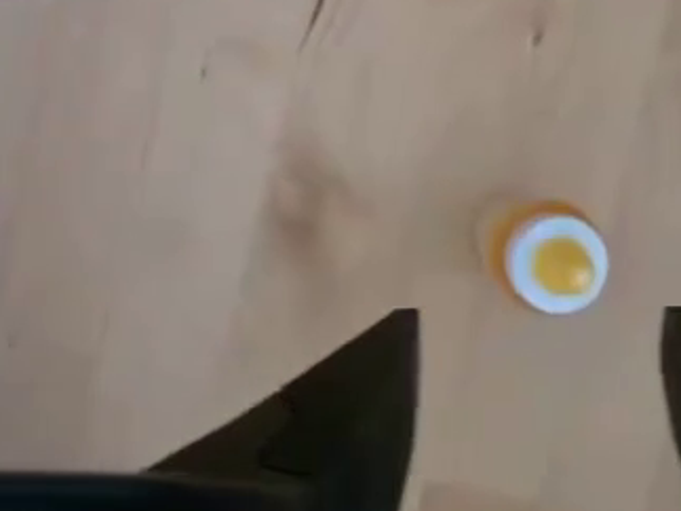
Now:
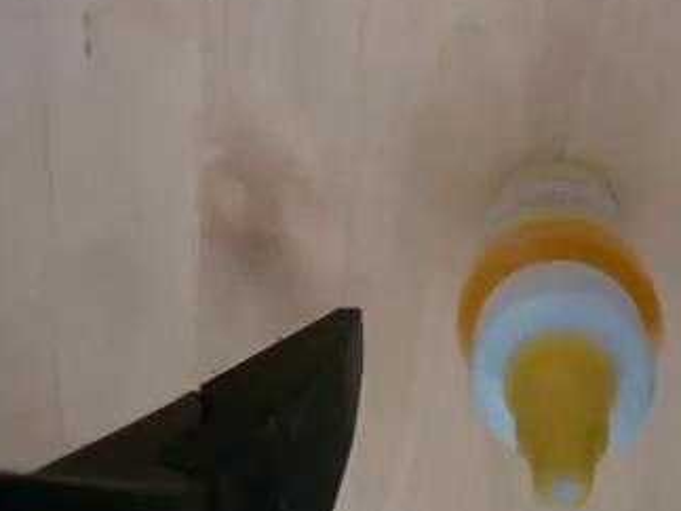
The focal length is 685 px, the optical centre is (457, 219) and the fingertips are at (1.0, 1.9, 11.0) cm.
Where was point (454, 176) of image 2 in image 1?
[452, 198]
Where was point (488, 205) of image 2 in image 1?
[476, 220]
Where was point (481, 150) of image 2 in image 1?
[473, 183]
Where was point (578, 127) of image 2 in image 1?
[537, 176]
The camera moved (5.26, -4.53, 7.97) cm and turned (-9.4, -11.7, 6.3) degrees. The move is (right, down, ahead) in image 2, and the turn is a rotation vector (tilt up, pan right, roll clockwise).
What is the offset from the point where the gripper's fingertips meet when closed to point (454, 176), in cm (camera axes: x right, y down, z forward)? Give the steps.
In image 1: (452, 198)
Lens distortion: small
With the camera's turn undone = (452, 198) rotated by (9.4, 11.7, -6.3) degrees = (586, 75)
Disparity in x = 586 − 454 = 132 px
Pixels from centre = 586 − 457 = 129 px
Depth = (focal length × move right − pixels from centre × move ahead) ÷ disparity = (685 × 5.26 − 129 × 7.97) ÷ 132 = (3603.1 − 1028.13) ÷ 132 = 2574.97 ÷ 132 = 19.5 cm
Right of the camera = (x − centre x) × depth ÷ focal length = (454 − 457) × 19.5 ÷ 685 = -0.1 cm
Down from the camera = (y − centre y) × depth ÷ focal length = (176 − 219) × 19.5 ÷ 685 = -1.2 cm
From the fingertips = (right, down, depth) − fingertips = (-0.1, -1.2, 19.5) − (1.0, 1.9, 11.0) = (-1.1, -3.1, 8.5) cm
Would the fingertips close on that exact spot? no
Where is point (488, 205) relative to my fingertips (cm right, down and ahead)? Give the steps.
In image 1: (476, 220)
Lens distortion: small
With the camera's turn undone = (476, 220) rotated by (9.4, 11.7, -6.3) degrees = (614, 95)
Disparity in x = 614 − 488 = 126 px
Pixels from centre = 614 − 457 = 157 px
Depth = (focal length × move right − pixels from centre × move ahead) ÷ disparity = (685 × 5.26 − 157 × 7.97) ÷ 126 = (3603.1 − 1251.29) ÷ 126 = 2351.81 ÷ 126 = 18.7 cm
Right of the camera = (x − centre x) × depth ÷ focal length = (488 − 457) × 18.7 ÷ 685 = 0.8 cm
Down from the camera = (y − centre y) × depth ÷ focal length = (205 − 219) × 18.7 ÷ 685 = -0.4 cm
From the fingertips = (right, down, depth) − fingertips = (0.8, -0.4, 18.7) − (1.0, 1.9, 11.0) = (-0.2, -2.3, 7.7) cm
Would the fingertips close on that exact spot? no
